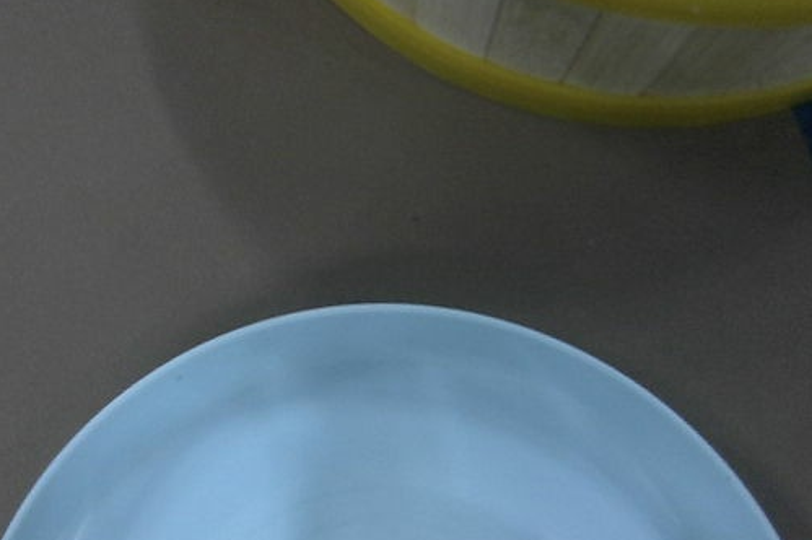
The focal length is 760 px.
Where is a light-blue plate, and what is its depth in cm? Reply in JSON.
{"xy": [415, 452], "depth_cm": 17.8}
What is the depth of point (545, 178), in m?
0.186
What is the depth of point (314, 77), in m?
0.190
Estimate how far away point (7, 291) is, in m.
0.191
